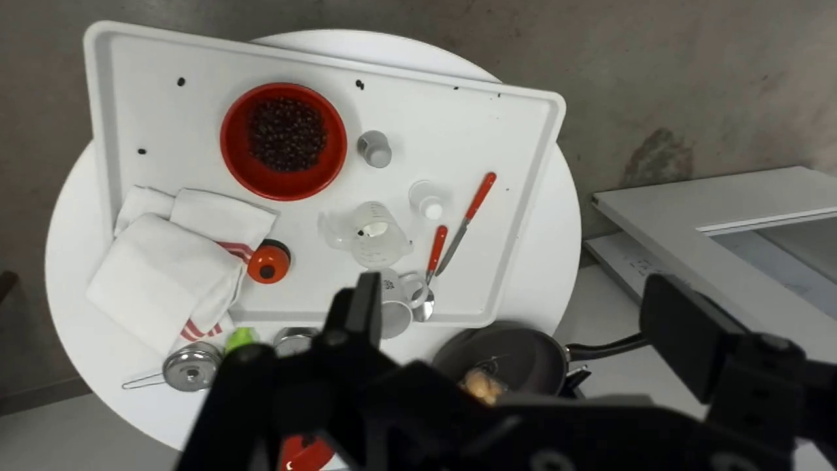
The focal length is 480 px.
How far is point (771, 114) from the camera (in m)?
1.820
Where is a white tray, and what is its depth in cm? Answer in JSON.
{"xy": [458, 131], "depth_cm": 73.7}
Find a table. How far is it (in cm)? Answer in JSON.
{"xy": [549, 255], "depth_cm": 90.3}
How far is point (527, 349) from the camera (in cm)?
100.5
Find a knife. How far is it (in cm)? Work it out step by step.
Pixel: (469, 216)
Opposite edges: (437, 275), (493, 172)
Span in the image = √((493 − 437)² + (275 − 172)²) = 117 px
Physical span ≈ 20.9 cm
Depth = focal length × physical span ÷ span in the image = 480 × 20.9 ÷ 117 = 85.7 cm
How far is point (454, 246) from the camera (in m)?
0.834
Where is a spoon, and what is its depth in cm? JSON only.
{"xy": [435, 251], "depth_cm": 82.6}
